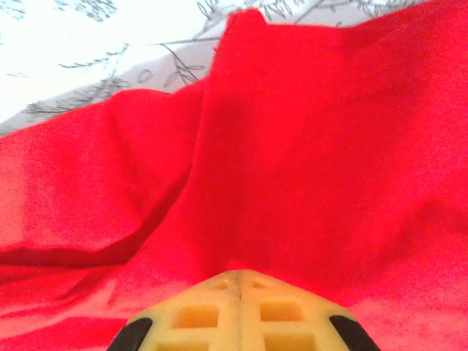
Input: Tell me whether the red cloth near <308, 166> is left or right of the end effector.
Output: From what I can see, right.
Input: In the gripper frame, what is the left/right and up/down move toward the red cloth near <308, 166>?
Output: It's 1.0 in right and 1.2 in up.
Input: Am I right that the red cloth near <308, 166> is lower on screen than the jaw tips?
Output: No.
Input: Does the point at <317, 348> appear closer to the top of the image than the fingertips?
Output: No.
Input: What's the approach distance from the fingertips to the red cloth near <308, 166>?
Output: The red cloth near <308, 166>: 1.0 in.
